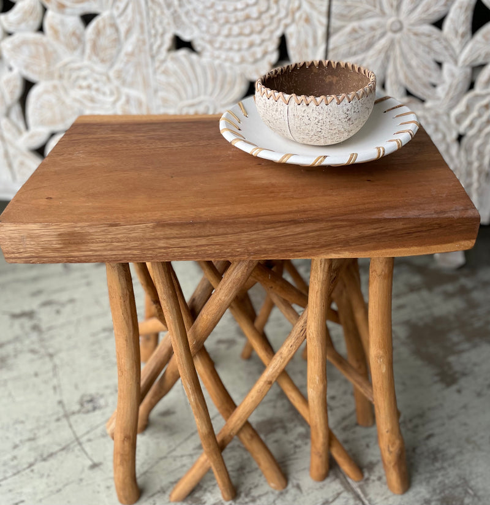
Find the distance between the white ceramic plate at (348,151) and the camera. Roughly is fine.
1045 millimeters
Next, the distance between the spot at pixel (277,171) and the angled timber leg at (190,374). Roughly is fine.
294 millimeters
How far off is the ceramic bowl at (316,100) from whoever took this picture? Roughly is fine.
999 millimeters
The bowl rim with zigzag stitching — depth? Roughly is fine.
1012 millimeters
